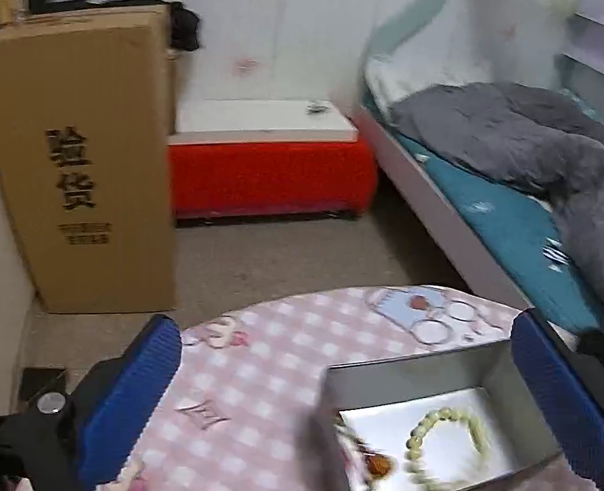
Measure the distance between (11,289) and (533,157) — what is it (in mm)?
1534

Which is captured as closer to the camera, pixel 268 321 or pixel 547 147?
pixel 268 321

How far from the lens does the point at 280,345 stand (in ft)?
1.043

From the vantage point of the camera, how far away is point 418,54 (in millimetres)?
1568

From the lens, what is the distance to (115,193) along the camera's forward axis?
927 millimetres

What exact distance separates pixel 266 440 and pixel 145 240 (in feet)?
2.915

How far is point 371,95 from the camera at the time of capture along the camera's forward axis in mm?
1543

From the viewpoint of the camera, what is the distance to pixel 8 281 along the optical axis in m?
0.882

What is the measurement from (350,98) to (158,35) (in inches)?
39.93

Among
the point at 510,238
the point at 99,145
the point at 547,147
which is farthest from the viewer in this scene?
the point at 547,147

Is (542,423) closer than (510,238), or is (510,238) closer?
(542,423)

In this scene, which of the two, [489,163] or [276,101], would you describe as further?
[276,101]

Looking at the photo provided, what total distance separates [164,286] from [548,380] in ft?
3.853

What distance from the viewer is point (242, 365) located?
299 millimetres

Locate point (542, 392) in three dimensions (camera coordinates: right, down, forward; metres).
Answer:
(0.057, 0.038, 0.083)

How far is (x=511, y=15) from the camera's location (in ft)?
4.954

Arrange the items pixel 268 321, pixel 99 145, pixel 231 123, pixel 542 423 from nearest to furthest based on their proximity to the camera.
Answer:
pixel 542 423
pixel 268 321
pixel 99 145
pixel 231 123

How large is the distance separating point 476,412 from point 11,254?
1.119 m

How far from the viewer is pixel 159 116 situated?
867 mm

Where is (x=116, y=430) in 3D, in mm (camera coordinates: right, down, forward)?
(-41, 41, 76)

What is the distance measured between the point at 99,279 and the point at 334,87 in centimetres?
116.7

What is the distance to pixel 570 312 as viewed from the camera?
2.452ft

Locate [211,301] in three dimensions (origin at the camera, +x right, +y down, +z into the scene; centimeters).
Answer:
(-28.4, 17.7, 125.9)
